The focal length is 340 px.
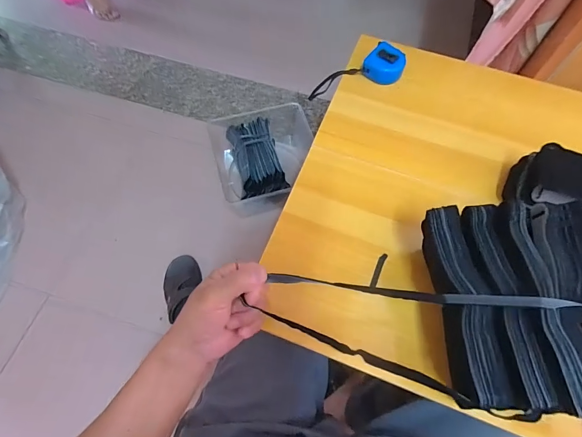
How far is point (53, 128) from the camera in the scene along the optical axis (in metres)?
1.174

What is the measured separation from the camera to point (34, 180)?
3.523ft

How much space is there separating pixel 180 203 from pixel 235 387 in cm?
71.4

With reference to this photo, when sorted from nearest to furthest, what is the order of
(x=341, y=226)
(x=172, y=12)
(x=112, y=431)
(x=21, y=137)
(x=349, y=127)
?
(x=112, y=431)
(x=341, y=226)
(x=349, y=127)
(x=21, y=137)
(x=172, y=12)

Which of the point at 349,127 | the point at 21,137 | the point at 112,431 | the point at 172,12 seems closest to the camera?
the point at 112,431

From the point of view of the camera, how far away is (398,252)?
48.0 centimetres

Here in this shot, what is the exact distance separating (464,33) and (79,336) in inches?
74.16

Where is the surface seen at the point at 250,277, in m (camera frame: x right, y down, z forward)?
(-0.040, 0.058, 0.333)

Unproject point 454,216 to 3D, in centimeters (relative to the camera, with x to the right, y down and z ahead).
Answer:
(18.3, -0.2, 37.6)

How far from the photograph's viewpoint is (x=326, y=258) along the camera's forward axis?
0.474 metres

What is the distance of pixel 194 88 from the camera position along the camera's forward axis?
4.153 ft

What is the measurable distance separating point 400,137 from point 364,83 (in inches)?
5.19

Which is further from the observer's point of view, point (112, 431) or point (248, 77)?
point (248, 77)

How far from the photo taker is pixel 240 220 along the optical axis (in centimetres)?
101.0

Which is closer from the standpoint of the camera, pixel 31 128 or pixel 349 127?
pixel 349 127

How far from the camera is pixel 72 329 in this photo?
96.8 cm

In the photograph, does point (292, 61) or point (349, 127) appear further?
point (292, 61)

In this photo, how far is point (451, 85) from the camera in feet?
1.980

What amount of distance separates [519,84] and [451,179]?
21.6 centimetres

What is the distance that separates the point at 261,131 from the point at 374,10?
0.982 meters

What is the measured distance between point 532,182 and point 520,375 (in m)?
0.270

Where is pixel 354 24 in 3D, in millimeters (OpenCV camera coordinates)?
(297, -904, 1569)

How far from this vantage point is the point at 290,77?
1.628 m
